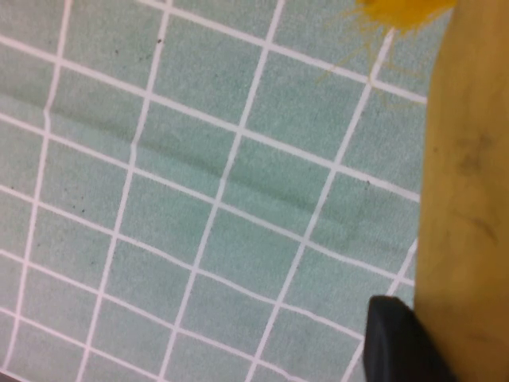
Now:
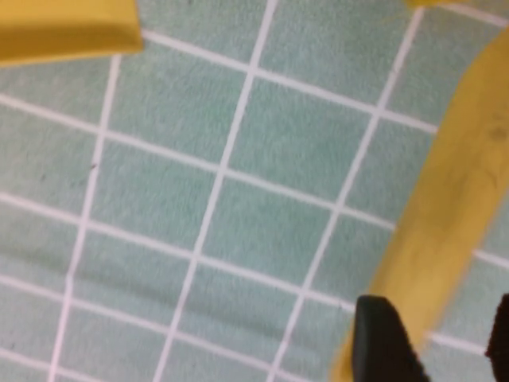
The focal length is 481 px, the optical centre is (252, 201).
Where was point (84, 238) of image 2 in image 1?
[148, 110]
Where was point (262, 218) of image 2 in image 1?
[301, 92]
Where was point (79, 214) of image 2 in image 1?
[144, 87]
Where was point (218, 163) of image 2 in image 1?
[264, 38]
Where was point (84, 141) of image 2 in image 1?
[153, 17]
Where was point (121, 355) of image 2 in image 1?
[172, 222]
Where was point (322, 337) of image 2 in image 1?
[351, 212]
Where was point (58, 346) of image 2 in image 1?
[121, 212]
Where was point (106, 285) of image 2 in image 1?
[164, 155]
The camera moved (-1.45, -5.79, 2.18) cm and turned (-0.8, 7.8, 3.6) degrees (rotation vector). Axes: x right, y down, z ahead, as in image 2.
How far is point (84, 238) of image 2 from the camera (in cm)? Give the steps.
Match in image 1: (148, 110)
Lens distortion: small
Without the rotation = (148, 110) rotated by (0.8, -7.8, -3.6) degrees = (70, 108)
Shift in y = 108 - 238 = -130 px
Pixels from centre = 108 - 201 = -93 px
Depth = (focal length * move down - pixels from centre * move ahead) / shift = (481 * (-5.79) - (-93) * 2.18) / (-130) = (-2784.99 - (-202.74)) / (-130) = -2582.25 / (-130) = 19.9 cm
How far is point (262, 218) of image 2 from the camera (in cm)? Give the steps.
Match in image 1: (301, 92)
Lens distortion: small
Without the rotation = (301, 92) rotated by (0.8, -7.8, -3.6) degrees = (228, 85)
Shift in y = 85 - 218 = -133 px
Pixels from centre = 85 - 201 = -116 px
Depth = (focal length * move down - pixels from centre * move ahead) / shift = (481 * (-5.79) - (-116) * 2.18) / (-133) = (-2784.99 - (-252.88)) / (-133) = -2532.11 / (-133) = 19.0 cm
